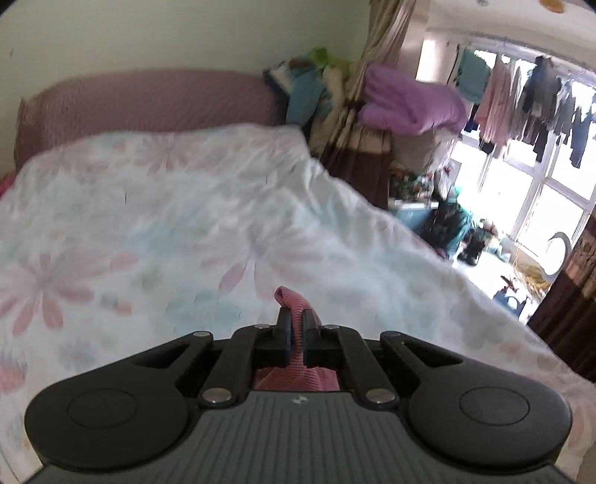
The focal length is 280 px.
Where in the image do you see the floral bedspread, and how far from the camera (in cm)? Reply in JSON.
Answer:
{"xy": [157, 209], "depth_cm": 85.9}

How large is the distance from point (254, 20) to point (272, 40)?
0.214 metres

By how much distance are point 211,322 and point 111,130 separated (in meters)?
1.465

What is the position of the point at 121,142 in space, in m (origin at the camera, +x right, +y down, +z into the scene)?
(-0.944, -0.556, 1.183)

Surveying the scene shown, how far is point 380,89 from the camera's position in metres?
1.399

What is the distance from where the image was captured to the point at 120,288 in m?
0.534

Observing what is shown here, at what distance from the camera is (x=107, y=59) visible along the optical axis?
48.66 inches

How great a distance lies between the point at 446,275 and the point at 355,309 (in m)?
0.349

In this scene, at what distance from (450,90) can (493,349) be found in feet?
5.685

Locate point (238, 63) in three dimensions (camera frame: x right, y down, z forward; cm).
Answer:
(-43.3, -132.5, 165.4)

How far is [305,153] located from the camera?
1.447m

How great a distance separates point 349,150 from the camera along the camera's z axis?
1636mm

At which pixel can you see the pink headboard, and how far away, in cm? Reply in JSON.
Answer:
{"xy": [145, 101], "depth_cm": 134.2}

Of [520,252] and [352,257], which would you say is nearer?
[352,257]

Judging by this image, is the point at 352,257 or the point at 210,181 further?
the point at 210,181

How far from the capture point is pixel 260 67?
1.729 metres

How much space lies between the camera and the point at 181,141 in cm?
129.4

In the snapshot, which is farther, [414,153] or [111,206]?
[414,153]

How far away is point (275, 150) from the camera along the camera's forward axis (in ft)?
4.543
